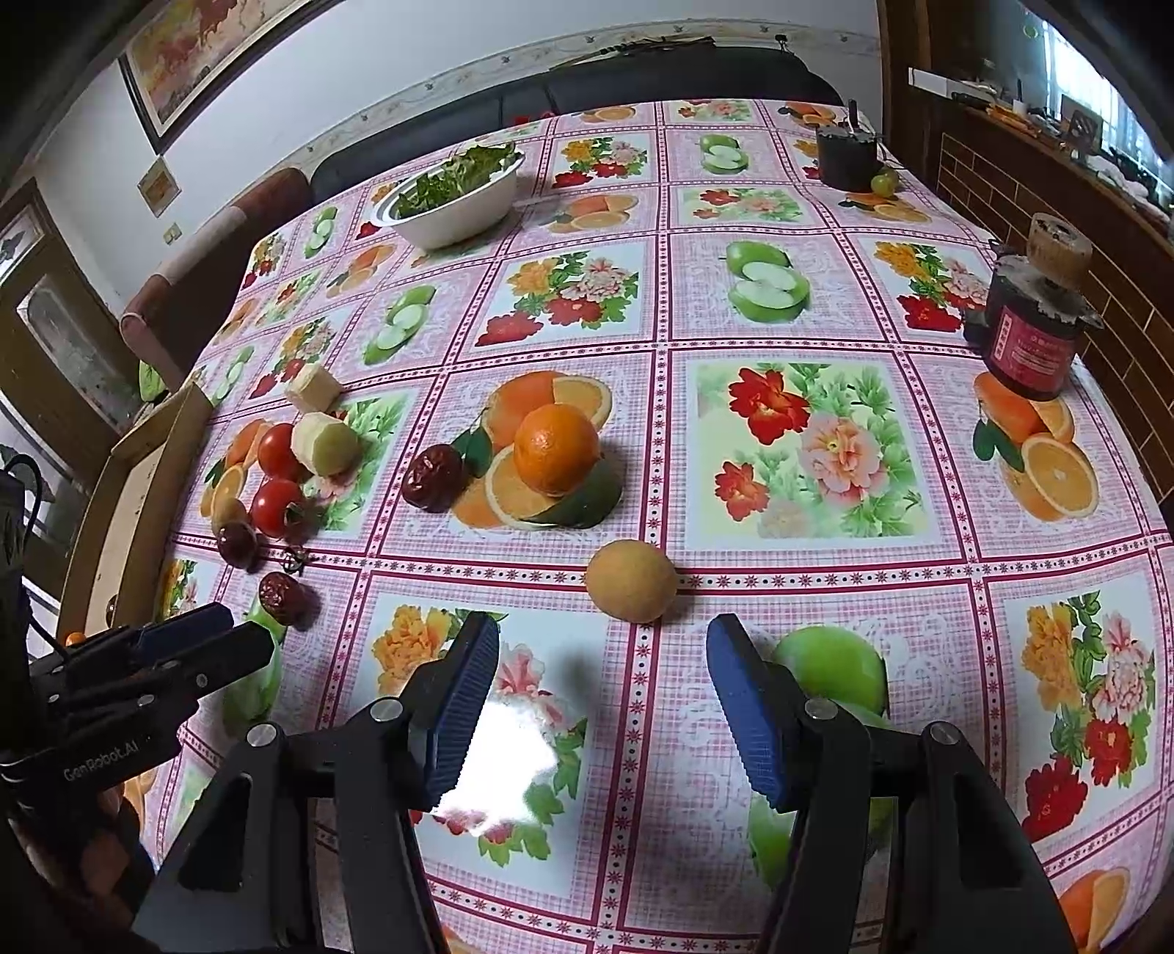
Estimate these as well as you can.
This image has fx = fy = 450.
Would the tan round fruit @ (632,580) make it through a 0.55 in-wide passage?
a) Yes
b) No
b

Depth reading at the dark cup @ (846,158)?
a) 10.2 in
b) 21.1 in
c) 43.6 in
d) 89.8 in
a

